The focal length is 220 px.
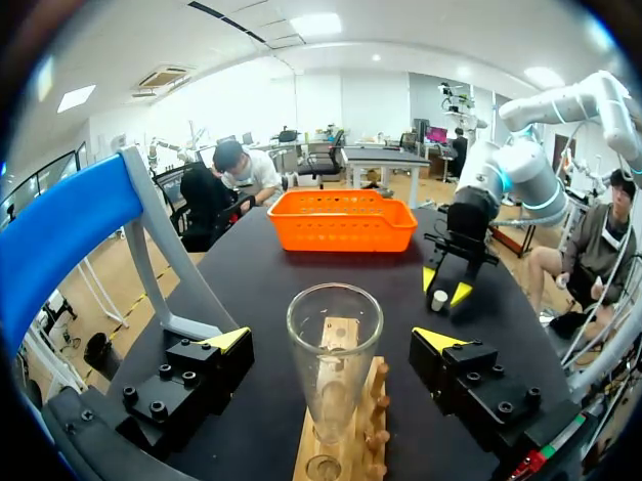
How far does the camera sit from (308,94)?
425.3cm

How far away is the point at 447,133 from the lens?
414.8 cm

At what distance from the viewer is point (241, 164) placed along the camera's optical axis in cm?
137.4

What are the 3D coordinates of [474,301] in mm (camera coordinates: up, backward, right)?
(-100, -289, 258)

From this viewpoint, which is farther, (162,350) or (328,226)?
(328,226)

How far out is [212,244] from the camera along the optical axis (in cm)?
110.9

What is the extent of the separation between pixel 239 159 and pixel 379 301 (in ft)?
4.467

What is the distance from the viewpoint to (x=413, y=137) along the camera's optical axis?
402.5cm

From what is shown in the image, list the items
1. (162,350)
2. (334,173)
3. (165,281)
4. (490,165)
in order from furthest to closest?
(334,173) → (165,281) → (490,165) → (162,350)

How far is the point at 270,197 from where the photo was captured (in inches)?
64.34

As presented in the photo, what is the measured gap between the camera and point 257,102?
4476 millimetres

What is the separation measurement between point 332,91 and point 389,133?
1673 mm

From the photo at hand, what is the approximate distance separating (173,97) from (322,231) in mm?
5650

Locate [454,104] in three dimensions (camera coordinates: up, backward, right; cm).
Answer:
(138.5, -155.3, 129.7)

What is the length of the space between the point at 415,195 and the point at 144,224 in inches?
77.69

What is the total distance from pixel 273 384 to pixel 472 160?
0.513 metres

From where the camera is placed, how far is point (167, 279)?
161.4 cm

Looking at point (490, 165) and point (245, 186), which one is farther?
point (245, 186)

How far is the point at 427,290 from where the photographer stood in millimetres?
302

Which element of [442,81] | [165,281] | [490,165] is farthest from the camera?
[442,81]

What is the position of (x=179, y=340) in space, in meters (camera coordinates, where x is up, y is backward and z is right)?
(-0.150, -0.258, -0.221)

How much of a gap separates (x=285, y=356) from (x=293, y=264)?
20.0cm

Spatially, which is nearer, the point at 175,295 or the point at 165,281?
the point at 175,295
